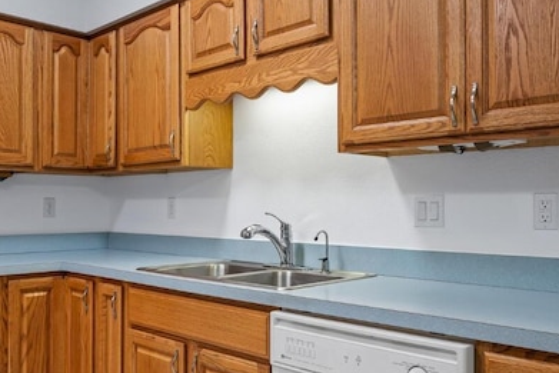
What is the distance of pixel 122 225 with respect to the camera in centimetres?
287

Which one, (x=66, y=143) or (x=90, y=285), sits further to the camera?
(x=66, y=143)

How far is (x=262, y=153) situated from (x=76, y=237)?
115 centimetres

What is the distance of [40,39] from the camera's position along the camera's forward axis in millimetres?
2473

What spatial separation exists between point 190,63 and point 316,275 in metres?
0.87

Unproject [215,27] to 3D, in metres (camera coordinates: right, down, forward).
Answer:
(-0.22, -0.54, 2.03)

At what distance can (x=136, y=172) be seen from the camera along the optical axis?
2.58 m

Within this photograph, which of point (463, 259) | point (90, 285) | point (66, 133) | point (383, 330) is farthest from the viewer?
point (66, 133)

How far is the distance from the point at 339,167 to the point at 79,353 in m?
1.19

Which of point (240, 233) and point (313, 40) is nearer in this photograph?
point (313, 40)

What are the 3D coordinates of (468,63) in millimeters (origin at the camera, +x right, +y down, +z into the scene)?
(434, -283, 1410)

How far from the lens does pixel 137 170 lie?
98.2 inches

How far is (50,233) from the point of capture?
8.96 feet

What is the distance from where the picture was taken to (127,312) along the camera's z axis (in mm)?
1963

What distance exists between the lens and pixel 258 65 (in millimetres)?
1901

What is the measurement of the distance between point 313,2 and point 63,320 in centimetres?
147

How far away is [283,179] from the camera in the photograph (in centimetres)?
215

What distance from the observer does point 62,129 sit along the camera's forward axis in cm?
254

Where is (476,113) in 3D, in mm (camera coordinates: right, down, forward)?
(451, -167, 1400)

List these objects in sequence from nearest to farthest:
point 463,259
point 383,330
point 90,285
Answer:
point 383,330 → point 463,259 → point 90,285

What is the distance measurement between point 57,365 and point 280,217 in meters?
1.03

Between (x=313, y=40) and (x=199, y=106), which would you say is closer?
(x=313, y=40)

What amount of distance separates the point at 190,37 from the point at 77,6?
29.3 inches
